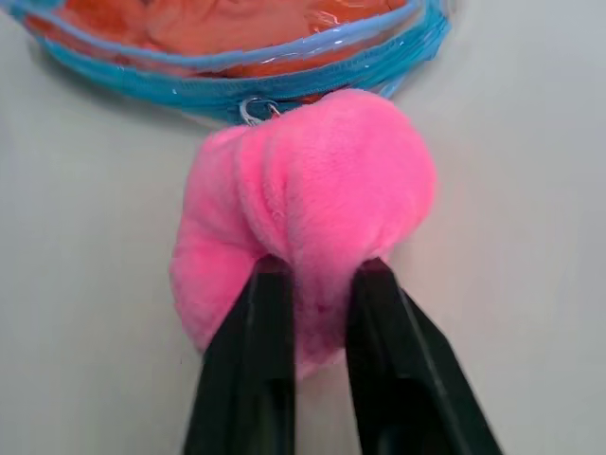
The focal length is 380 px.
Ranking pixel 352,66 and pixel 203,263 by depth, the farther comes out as pixel 352,66.
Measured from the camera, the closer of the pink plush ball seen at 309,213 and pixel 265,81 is the pink plush ball seen at 309,213.
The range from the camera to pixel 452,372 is 6.2 cm.
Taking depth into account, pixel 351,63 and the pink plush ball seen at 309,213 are 10.4 cm apart.
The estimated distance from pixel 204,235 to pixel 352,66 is 10.3 cm.
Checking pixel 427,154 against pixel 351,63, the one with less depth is pixel 427,154.
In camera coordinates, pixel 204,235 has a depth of 9.9 cm.
